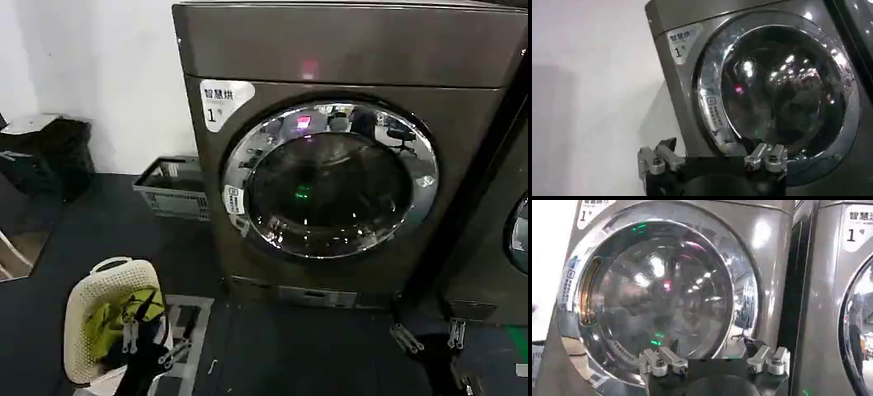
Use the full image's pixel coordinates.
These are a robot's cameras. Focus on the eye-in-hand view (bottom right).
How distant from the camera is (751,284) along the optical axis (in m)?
0.486

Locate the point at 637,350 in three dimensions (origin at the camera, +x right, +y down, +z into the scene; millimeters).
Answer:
(-202, 147, 527)

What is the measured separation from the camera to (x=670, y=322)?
0.525m

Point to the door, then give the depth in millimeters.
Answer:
(660, 291), 528 millimeters

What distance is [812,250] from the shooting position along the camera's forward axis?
1.619 feet

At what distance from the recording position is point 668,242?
52.8 centimetres

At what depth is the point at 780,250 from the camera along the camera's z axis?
52.0 centimetres

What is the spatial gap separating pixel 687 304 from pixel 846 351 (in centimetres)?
43.1

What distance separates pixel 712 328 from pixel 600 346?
328mm

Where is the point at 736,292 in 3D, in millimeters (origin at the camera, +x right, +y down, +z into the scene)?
(86, -23, 481)

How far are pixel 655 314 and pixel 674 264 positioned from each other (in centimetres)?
16.1

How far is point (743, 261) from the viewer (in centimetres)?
48.8

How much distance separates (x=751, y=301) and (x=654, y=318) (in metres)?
0.288

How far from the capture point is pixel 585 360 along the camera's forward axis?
19.07 inches

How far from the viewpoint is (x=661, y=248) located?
1.750ft
